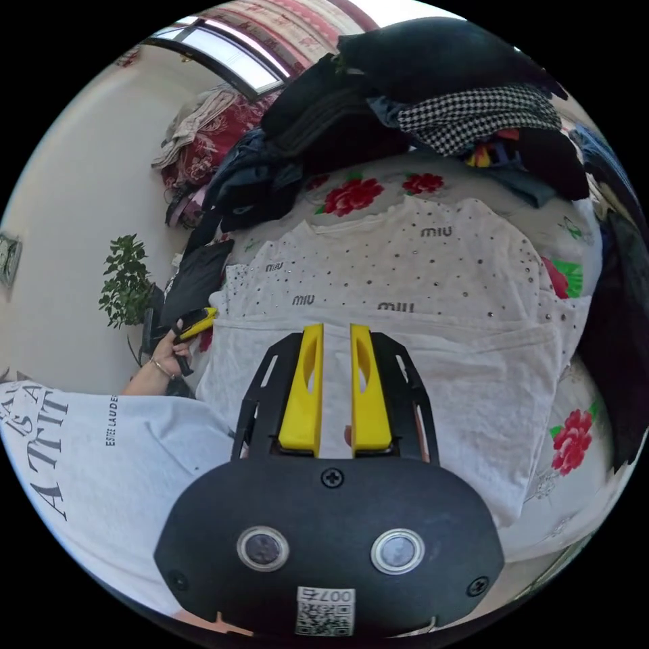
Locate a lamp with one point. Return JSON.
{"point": null}

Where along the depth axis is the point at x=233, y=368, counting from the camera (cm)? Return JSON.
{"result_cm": 37.4}

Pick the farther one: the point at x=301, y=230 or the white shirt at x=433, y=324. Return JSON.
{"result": "point at x=301, y=230"}

